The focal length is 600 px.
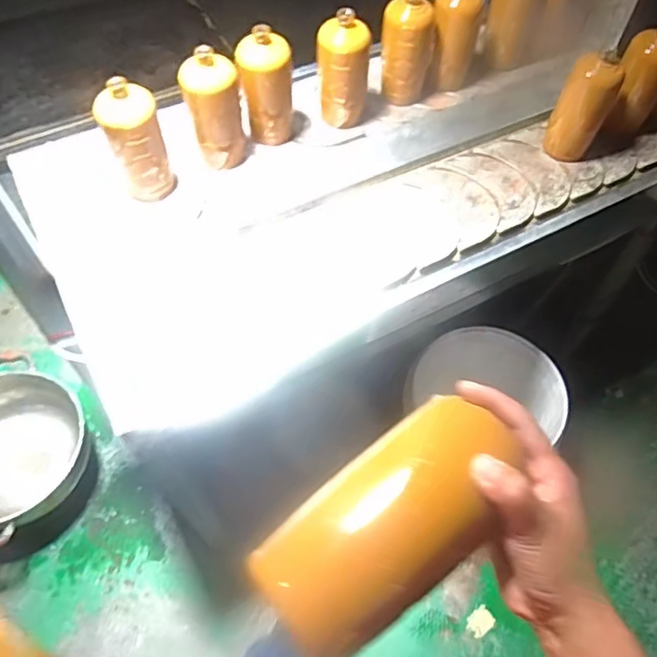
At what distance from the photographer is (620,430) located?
151.7cm

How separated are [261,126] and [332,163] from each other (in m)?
0.134

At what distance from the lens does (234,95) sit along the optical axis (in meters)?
0.942

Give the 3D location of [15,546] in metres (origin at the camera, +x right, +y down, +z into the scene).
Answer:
(-0.683, 0.476, 1.333)

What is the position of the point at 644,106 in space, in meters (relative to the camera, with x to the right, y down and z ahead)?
(0.542, -0.380, 1.005)

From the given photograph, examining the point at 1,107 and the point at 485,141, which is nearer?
the point at 485,141

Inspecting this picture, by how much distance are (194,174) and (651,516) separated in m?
1.275

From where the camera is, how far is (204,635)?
1.271 m

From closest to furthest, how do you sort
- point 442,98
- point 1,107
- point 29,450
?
point 442,98 < point 29,450 < point 1,107

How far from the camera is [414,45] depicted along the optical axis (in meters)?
1.004

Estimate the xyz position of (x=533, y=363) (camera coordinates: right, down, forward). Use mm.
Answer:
(425, 72, 1221)

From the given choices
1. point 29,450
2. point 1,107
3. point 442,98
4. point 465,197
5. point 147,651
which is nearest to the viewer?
point 465,197

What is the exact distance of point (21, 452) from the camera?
142.2 cm

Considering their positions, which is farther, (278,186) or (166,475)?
(166,475)

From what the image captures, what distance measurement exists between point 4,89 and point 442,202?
1.693 m

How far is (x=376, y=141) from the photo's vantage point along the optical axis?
1.031 meters

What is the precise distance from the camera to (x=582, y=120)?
95.3 cm

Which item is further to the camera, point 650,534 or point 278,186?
point 650,534

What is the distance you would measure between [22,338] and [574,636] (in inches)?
65.39

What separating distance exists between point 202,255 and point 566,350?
3.003 ft

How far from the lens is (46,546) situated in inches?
53.25

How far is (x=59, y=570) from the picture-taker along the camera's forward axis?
1.321 meters

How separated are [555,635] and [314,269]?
2.176 feet
